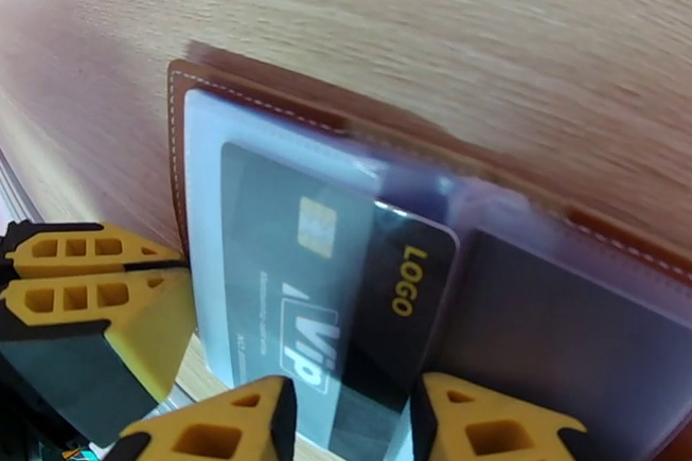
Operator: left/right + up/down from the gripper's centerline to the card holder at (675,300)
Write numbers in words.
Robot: right by five centimetres; up by four centimetres
